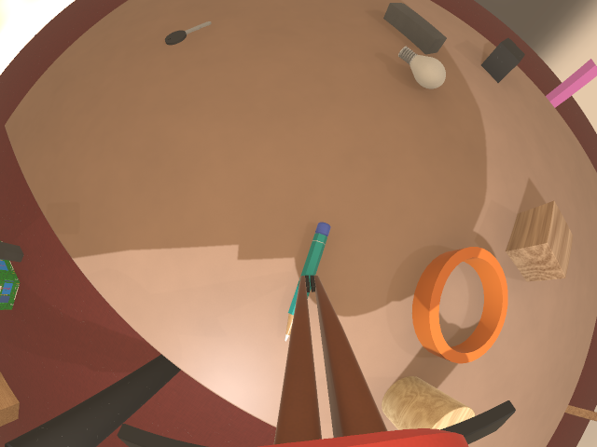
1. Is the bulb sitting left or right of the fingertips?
Right.
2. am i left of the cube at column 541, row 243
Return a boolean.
True
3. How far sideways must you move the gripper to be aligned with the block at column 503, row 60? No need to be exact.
30 centimeters to the right.
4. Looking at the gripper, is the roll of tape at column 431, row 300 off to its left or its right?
Right.
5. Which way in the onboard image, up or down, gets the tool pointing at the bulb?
Up.
